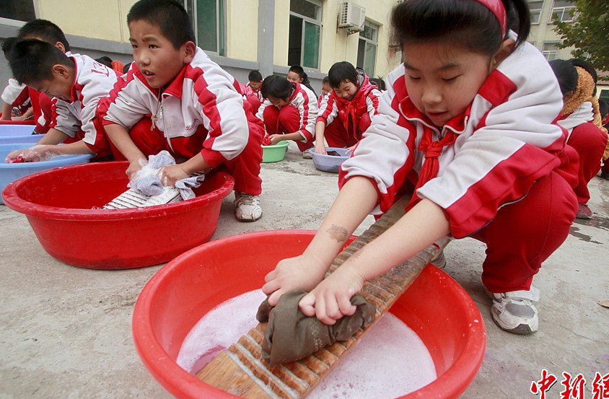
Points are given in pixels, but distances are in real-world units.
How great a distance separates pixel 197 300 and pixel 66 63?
1.54 metres

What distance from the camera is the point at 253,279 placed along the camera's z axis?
1.01 m

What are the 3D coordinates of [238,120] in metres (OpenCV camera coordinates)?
(-0.25, -0.29, 1.30)

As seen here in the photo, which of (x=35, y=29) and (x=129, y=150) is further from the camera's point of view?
(x=35, y=29)

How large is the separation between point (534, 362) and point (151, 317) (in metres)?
0.86

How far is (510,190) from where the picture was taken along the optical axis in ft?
2.29

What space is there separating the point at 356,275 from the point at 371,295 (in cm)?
16

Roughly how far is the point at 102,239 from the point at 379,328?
0.84 m

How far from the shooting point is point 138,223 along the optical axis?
1.04 m

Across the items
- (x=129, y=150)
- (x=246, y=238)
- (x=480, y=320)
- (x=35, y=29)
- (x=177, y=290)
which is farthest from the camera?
(x=35, y=29)

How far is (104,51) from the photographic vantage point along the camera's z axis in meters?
4.11

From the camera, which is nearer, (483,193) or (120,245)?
(483,193)

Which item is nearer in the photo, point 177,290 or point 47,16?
point 177,290

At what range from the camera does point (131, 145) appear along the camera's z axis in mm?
1555

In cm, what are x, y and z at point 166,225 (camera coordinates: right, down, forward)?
(-44, 8, 110)

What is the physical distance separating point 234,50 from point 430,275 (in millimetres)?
5775

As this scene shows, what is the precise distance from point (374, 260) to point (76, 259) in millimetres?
969

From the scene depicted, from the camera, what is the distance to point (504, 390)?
0.75 m

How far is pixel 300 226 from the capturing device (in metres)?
1.59

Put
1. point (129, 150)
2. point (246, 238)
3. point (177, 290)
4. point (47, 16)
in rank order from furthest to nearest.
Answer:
point (47, 16)
point (129, 150)
point (246, 238)
point (177, 290)

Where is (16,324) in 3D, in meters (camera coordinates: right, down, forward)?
(-0.72, 0.31, 0.85)

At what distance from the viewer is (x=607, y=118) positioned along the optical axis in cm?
288

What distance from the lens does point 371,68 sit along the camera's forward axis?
10174 mm
